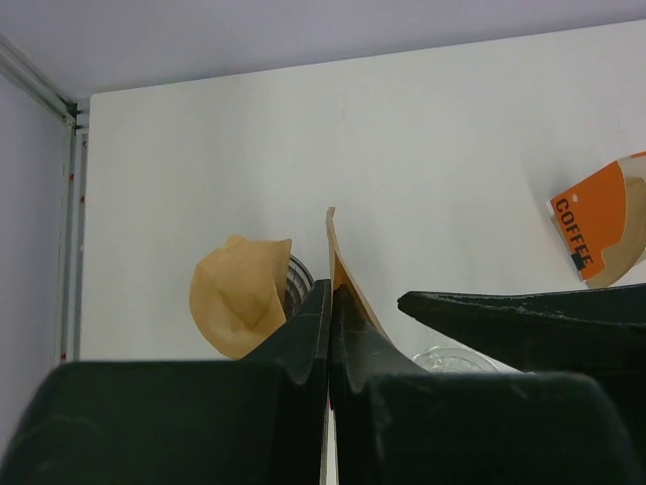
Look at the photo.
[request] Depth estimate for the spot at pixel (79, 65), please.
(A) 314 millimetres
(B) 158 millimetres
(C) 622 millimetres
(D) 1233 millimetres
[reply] C
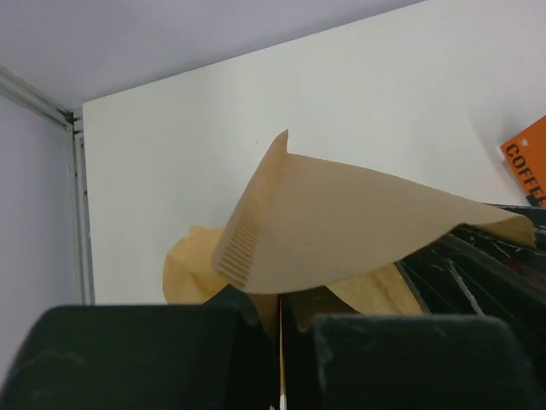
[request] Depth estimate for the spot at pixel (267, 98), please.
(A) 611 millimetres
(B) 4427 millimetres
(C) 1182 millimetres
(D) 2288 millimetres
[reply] A
